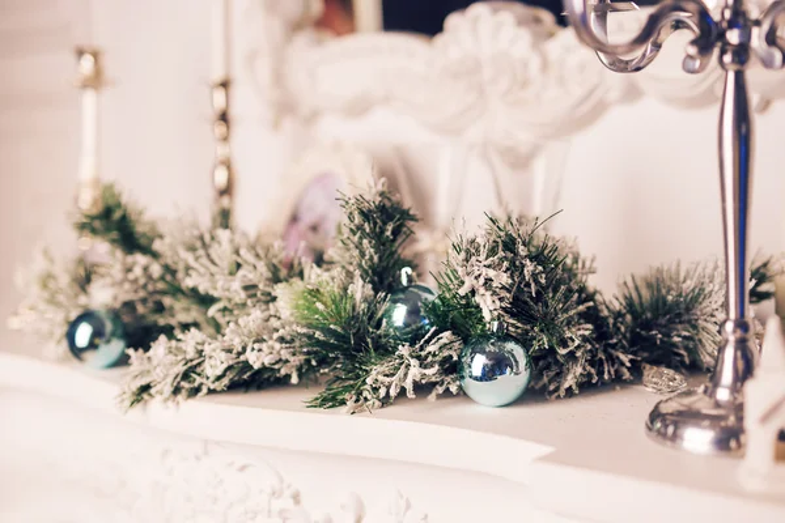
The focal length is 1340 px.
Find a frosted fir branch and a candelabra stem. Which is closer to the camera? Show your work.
Frosted fir branch: pixel (217, 361), depth ≈ 119.8 cm
Candelabra stem: pixel (737, 348), depth ≈ 102.5 cm
Depths: 102.5 < 119.8
Closer: candelabra stem
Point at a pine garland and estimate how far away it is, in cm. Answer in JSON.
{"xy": [348, 293], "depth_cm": 117.8}
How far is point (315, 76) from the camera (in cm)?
171.8
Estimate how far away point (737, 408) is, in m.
1.007
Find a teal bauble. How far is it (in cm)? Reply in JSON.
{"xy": [495, 369], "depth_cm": 112.2}
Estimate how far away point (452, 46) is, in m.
1.544
